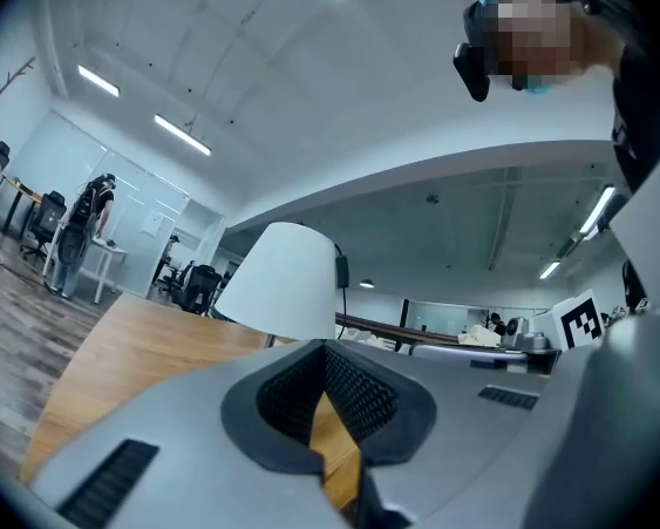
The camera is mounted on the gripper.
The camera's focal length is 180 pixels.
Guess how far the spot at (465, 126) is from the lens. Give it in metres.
around 1.02 m
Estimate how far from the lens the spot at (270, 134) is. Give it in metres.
around 2.64 m
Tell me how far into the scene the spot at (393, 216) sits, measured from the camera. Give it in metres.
around 3.44 m
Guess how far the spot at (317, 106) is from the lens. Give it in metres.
around 2.01 m
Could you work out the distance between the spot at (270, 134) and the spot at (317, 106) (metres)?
around 1.10 m
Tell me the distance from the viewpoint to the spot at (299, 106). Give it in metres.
around 2.06 m
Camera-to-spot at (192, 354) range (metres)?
around 0.42 m
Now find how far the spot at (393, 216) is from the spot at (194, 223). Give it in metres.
around 5.07 m
